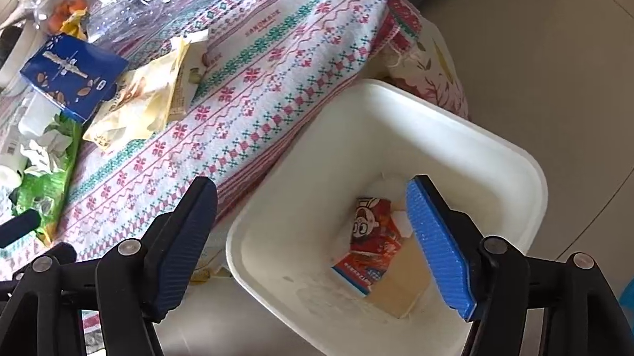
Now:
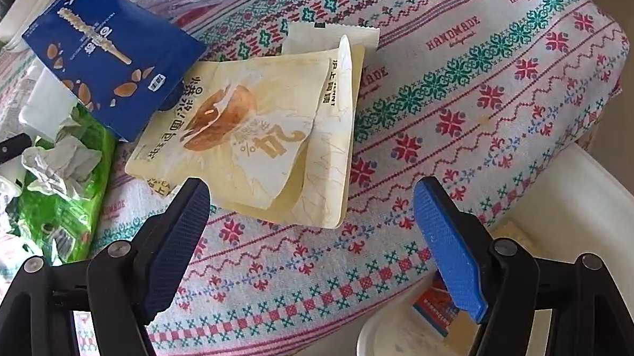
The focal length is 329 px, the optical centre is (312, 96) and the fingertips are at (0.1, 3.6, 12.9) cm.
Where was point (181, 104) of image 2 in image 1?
[115, 96]
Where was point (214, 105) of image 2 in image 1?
[130, 91]
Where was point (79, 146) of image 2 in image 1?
[58, 133]
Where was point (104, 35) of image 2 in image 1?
[72, 64]
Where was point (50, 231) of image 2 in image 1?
[38, 201]
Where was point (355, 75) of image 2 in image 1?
[186, 60]
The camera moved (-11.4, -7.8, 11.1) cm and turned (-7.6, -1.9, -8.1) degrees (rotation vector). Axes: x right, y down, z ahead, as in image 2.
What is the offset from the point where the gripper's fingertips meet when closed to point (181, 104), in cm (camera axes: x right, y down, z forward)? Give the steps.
Same point in image 1: (115, 96)
Lens distortion: too large to triangulate
Estimated depth ≈ 21.1 cm
Right of the camera ≈ -9.0 cm
Down from the camera ≈ 0.5 cm
From the fingertips = (right, down, depth) − fingertips = (-9.0, 0.5, 21.1) − (0.1, 3.6, 12.9) = (-9.1, -3.1, 8.2) cm
Between the fingers? no
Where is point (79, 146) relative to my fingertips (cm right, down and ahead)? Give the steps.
Same point in image 1: (58, 133)
Lens distortion: too large to triangulate
Estimated depth ≈ 20.4 cm
Right of the camera ≈ -17.9 cm
Down from the camera ≈ 3.8 cm
From the fingertips = (right, down, depth) − fingertips = (-17.9, 3.8, 20.4) − (0.1, 3.6, 12.9) = (-18.0, 0.2, 7.5) cm
Between the fingers? no
